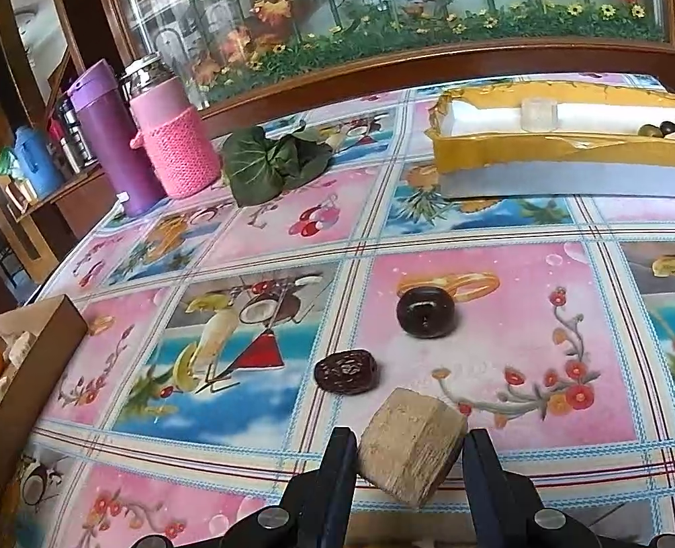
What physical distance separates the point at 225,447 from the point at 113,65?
71.30 inches

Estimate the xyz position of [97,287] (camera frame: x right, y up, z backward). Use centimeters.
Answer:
(-25.2, -0.5, -37.9)

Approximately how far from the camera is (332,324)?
217 mm

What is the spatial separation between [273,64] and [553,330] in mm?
1355

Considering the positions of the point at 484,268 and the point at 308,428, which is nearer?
the point at 308,428

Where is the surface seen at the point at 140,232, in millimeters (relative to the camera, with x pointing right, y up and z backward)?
(-241, 57, -462)

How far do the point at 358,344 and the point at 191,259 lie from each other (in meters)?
0.202

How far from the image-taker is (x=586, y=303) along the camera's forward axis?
0.173m

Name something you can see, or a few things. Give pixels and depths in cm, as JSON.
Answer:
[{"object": "tablecloth", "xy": [547, 339], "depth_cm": 16.5}, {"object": "pale block", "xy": [410, 454], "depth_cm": 10.1}]

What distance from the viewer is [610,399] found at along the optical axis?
0.427ft

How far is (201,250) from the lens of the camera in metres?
0.348

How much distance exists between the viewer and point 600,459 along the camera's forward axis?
0.114 meters

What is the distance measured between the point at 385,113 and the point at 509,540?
482mm

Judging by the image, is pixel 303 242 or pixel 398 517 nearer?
pixel 398 517

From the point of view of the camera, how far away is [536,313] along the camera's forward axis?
17.8 cm

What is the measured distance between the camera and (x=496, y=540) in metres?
0.064

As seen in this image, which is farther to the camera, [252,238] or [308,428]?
[252,238]

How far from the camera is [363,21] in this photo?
114.4 cm
